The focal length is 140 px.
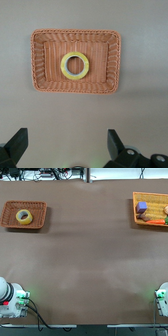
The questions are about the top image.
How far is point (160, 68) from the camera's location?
593mm

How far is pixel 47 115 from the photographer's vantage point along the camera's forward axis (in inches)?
24.92

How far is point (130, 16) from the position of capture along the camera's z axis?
0.556 meters

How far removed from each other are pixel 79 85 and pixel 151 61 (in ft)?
1.060

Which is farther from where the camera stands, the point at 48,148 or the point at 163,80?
the point at 48,148

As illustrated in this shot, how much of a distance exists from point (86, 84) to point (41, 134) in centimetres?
33.5

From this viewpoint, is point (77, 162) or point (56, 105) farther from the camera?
point (77, 162)

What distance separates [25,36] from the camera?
0.568m

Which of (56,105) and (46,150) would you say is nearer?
(56,105)

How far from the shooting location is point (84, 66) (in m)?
0.542

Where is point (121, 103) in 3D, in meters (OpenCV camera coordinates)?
(0.169, 0.088, 0.621)

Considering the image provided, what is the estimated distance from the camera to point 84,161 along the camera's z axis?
678 mm

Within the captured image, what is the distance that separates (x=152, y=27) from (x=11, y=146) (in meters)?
0.632

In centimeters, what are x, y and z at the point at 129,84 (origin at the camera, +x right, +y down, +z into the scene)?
(19.6, 0.2, 60.6)

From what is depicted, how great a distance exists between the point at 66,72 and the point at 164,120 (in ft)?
1.620

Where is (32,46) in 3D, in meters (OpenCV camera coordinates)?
(-0.201, -0.145, 0.518)

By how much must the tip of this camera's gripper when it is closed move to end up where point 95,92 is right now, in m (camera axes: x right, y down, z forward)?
(0.064, -0.031, 0.388)

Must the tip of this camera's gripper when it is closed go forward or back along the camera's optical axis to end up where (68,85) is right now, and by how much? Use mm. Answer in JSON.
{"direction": "forward", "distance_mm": 420}

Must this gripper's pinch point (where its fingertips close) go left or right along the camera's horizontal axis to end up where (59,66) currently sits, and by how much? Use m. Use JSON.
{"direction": "left", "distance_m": 0.089}

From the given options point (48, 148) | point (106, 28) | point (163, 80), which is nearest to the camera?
point (106, 28)

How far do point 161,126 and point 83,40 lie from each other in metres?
0.530

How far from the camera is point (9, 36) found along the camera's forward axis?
56.7 cm

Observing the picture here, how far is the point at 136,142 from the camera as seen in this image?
0.658m

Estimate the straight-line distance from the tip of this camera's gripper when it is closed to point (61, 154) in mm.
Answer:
594

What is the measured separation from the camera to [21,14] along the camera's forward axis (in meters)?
0.552

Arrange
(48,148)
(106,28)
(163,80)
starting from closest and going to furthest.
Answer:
(106,28), (163,80), (48,148)

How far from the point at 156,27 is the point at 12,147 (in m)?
0.641
